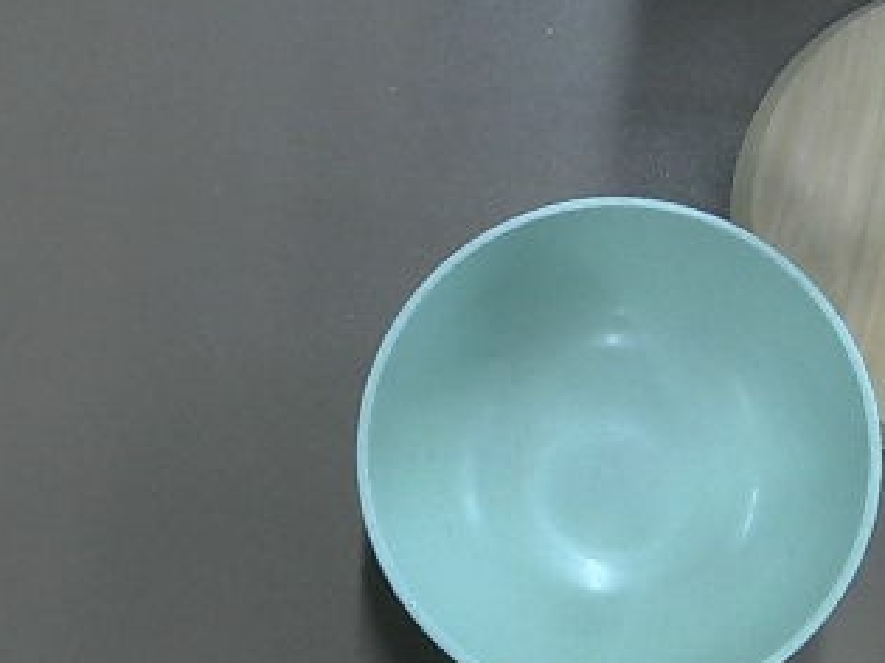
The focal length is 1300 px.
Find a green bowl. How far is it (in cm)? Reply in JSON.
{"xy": [622, 422], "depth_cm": 37.9}
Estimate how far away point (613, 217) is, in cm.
34.4
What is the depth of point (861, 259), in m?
0.38
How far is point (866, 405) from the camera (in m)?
0.33
